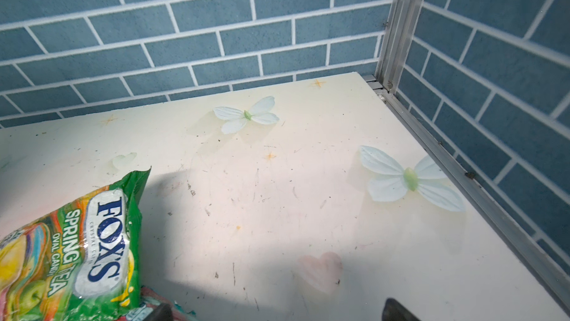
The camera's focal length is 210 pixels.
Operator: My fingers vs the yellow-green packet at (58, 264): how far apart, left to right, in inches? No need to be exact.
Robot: 7 inches left
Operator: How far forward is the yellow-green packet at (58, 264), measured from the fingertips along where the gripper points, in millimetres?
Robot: 65 millimetres
